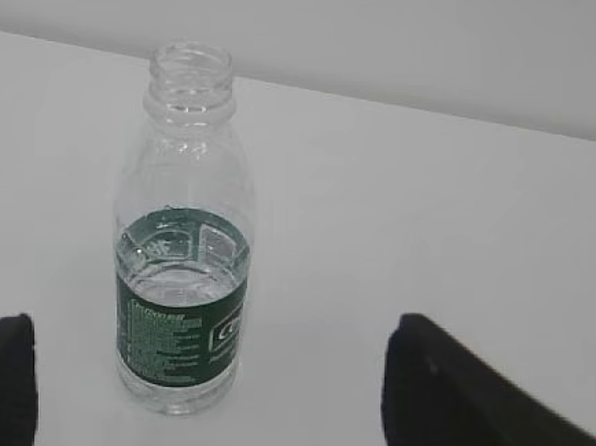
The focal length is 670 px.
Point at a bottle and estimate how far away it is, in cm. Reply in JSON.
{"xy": [184, 201], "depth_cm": 25.5}
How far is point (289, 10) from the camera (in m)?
0.55
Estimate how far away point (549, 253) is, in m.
0.43
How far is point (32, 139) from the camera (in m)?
0.48
